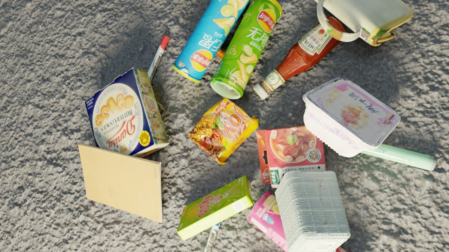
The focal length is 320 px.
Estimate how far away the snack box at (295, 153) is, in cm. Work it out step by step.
Opposite edges: (259, 160), (324, 152)
Physical span ≈ 12.4 cm
Apparent span = sqrt((324 - 259)^2 + (160 - 152)^2) = 65 px
Distance = focal length * physical span / apparent span = 320 * 12.4 / 65 = 61.0 cm
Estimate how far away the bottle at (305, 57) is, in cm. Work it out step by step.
Opposite edges: (258, 95), (340, 23)
Physical span ≈ 21.9 cm
Apparent span = sqrt((340 - 258)^2 + (95 - 23)^2) = 109 px
Distance = focal length * physical span / apparent span = 320 * 21.9 / 109 = 64.3 cm
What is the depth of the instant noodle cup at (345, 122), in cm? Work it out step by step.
Opposite edges: (309, 90), (378, 146)
Physical span ≈ 15.5 cm
Apparent span = sqrt((378 - 309)^2 + (146 - 90)^2) = 89 px
Distance = focal length * physical span / apparent span = 320 * 15.5 / 89 = 55.7 cm
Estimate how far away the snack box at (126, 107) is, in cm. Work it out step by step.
Opposite edges: (118, 75), (143, 157)
Physical span ≈ 19.2 cm
Apparent span = sqrt((143 - 118)^2 + (157 - 75)^2) = 86 px
Distance = focal length * physical span / apparent span = 320 * 19.2 / 86 = 71.4 cm
